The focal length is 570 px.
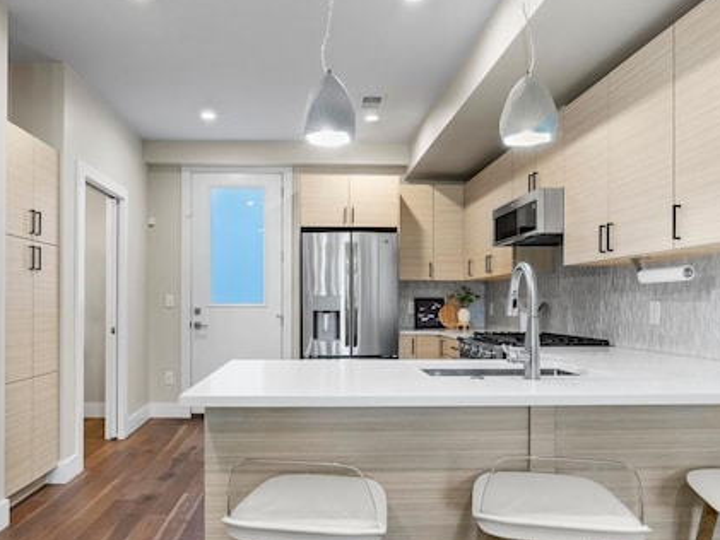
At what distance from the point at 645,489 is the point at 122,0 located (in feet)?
9.94

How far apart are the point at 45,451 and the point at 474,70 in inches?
129

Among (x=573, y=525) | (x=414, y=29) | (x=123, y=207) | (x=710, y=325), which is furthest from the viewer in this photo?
(x=123, y=207)

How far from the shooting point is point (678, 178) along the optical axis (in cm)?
224

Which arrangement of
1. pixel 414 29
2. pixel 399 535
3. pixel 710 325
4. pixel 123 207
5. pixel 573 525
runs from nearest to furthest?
pixel 573 525 → pixel 399 535 → pixel 710 325 → pixel 414 29 → pixel 123 207

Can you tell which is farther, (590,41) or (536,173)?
(536,173)

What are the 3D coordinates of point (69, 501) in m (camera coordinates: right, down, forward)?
(-1.66, 1.32, 3.10)

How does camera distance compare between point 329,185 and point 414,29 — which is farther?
point 329,185

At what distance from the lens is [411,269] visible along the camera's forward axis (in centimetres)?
517

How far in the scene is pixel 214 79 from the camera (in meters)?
3.85

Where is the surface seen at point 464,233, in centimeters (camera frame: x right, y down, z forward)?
(92, -32, 520)

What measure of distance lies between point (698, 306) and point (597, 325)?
0.93 m

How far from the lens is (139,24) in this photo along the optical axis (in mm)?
3071

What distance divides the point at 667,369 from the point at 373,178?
130 inches

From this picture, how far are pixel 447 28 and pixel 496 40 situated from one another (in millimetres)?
383

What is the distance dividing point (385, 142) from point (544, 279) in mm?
2003

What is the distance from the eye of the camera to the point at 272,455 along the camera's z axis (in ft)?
5.43

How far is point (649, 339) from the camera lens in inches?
117

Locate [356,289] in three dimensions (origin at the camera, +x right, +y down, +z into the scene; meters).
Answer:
(-0.04, 0.17, 4.87)

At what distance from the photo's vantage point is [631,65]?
2.58m

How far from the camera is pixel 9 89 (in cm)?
357

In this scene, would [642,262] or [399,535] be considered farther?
[642,262]

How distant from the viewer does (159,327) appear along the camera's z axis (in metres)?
5.44
